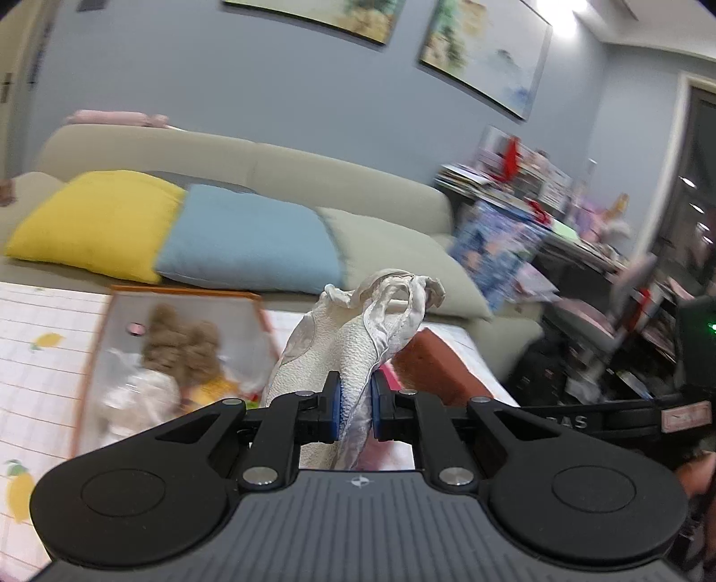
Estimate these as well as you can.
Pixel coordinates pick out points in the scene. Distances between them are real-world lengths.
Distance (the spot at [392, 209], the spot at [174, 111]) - 1.076 meters
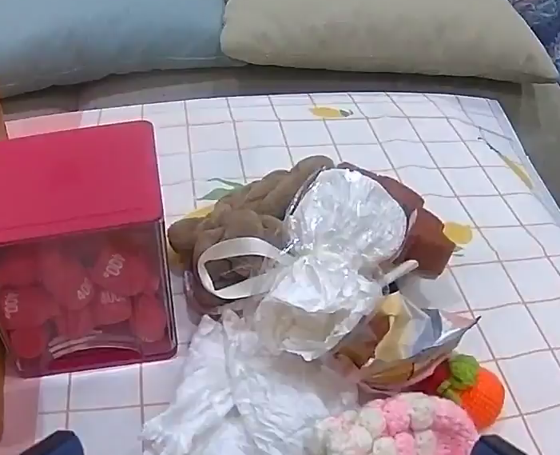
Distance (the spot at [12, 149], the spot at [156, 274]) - 0.136 meters
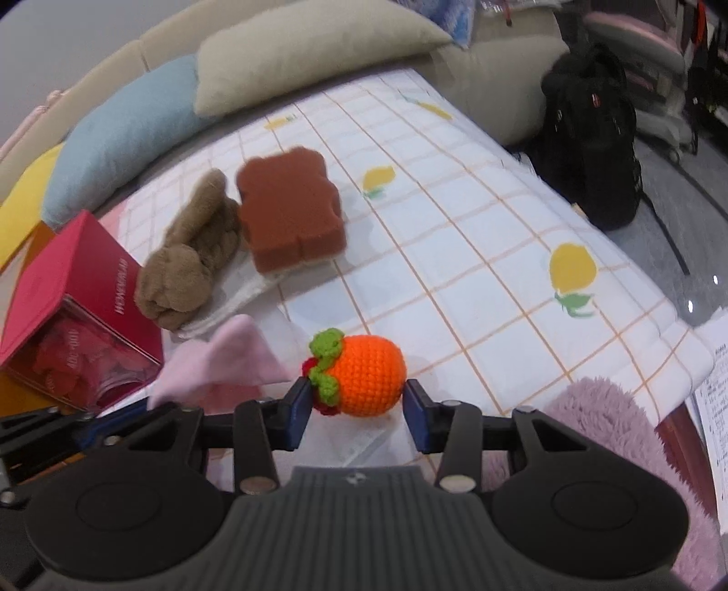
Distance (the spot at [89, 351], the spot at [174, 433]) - 0.202 meters
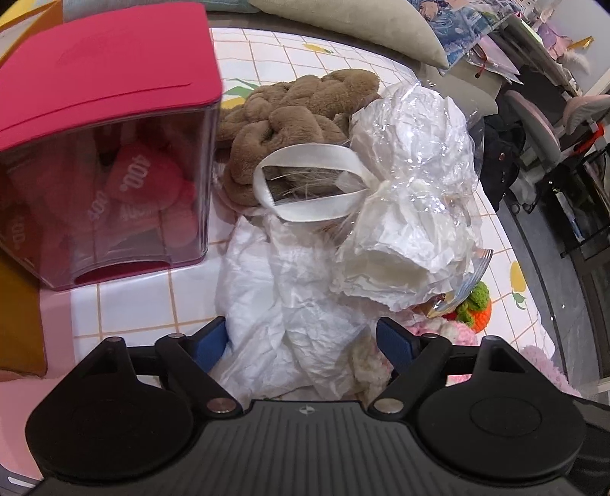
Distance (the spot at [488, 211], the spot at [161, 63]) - 0.369 meters
